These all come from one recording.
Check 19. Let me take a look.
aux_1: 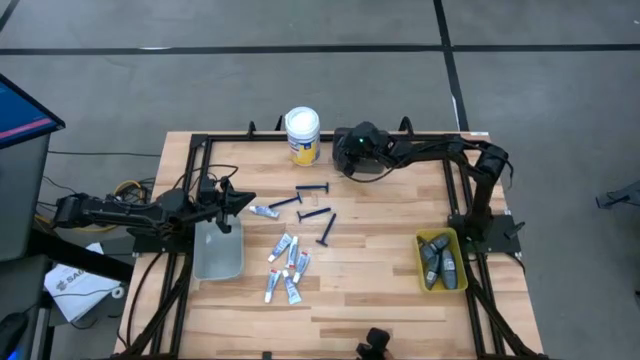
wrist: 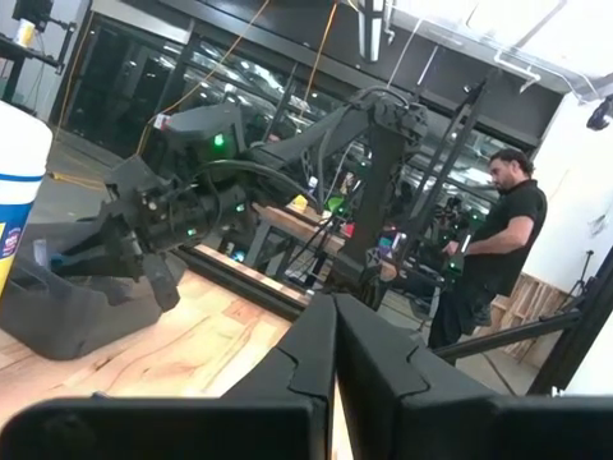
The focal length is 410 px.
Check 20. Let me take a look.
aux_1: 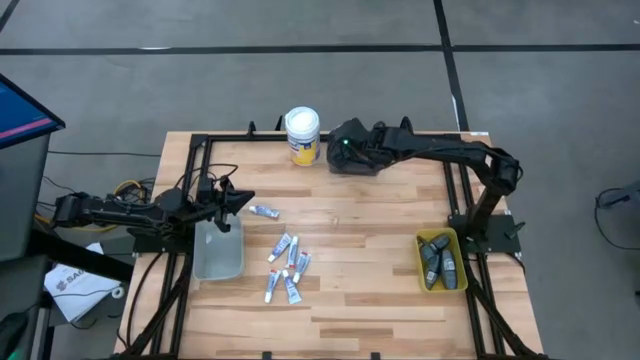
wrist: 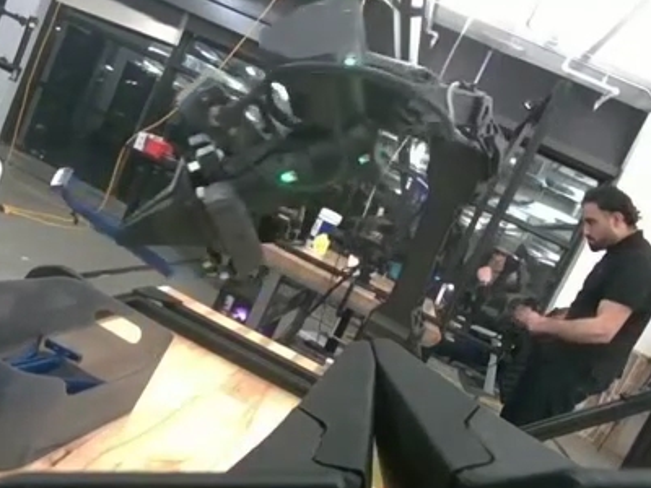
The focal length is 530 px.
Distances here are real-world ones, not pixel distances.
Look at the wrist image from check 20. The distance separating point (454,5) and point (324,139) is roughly 404.6 centimeters.
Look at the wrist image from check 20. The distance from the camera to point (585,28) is 353.2 centimeters.
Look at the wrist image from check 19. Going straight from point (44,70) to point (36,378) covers 424.6 centimeters.
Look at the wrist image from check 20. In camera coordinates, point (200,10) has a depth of 443.2 centimeters.
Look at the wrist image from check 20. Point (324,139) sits 39.0 centimeters from the camera.
